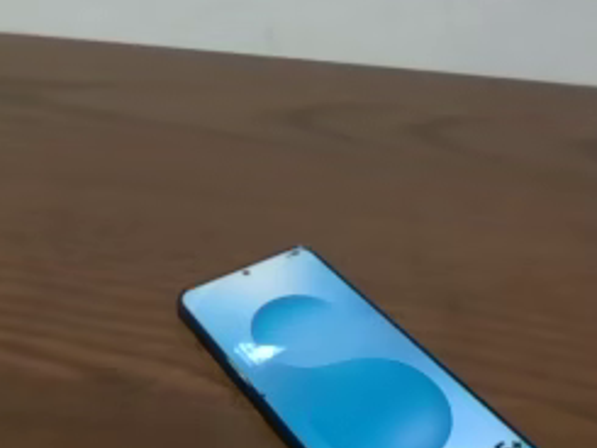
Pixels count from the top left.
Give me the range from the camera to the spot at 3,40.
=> 23.8 inches
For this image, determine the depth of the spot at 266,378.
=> 12.6 inches
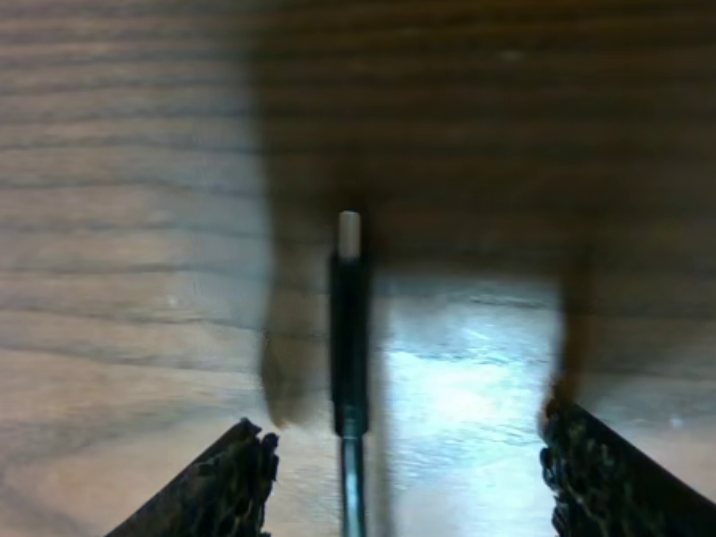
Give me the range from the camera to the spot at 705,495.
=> 3.7 inches
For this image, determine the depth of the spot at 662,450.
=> 3.6 inches
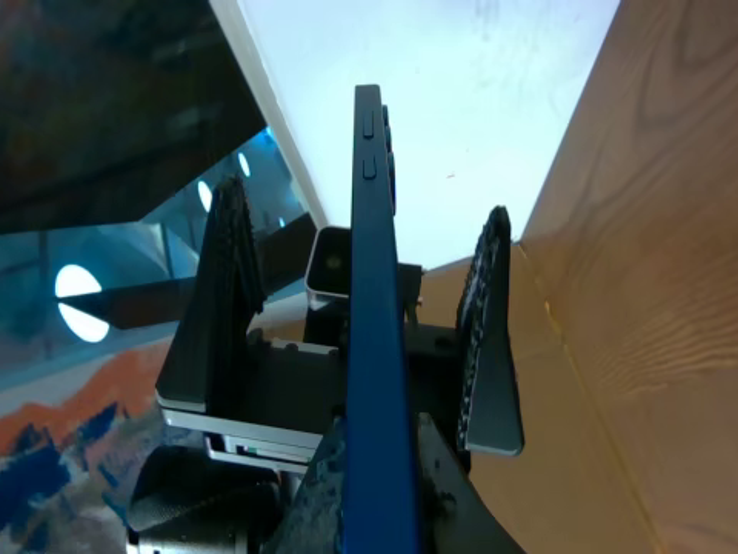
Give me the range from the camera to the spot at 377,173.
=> 4.7 inches
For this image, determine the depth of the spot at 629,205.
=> 23.1 inches
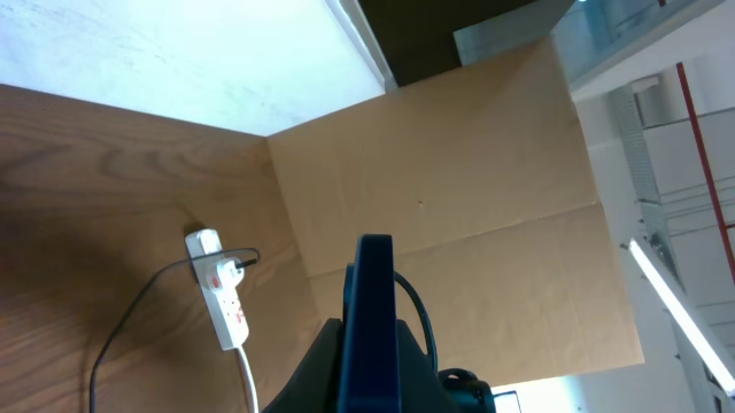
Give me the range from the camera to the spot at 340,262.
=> 40.4 inches
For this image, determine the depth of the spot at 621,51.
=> 92.3 inches
